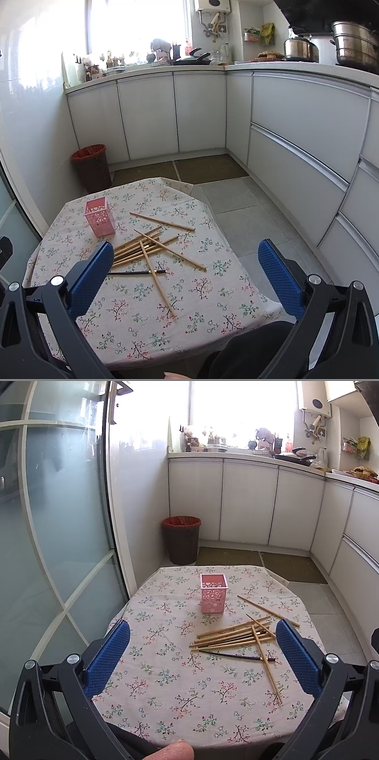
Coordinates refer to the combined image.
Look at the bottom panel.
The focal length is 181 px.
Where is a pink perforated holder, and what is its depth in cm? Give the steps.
Pixel: (214, 596)
Edge pixels: (213, 573), (213, 613)
Apparent size = 613 - 573 = 40 px
Physical size ≈ 12.3 cm
Distance = focal length · physical size / apparent size = 181 · 12.3 / 40 = 55.7 cm
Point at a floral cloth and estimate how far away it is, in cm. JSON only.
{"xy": [157, 660], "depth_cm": 40.1}
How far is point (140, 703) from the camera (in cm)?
29.7
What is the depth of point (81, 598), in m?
0.352
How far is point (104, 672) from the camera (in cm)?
7.3
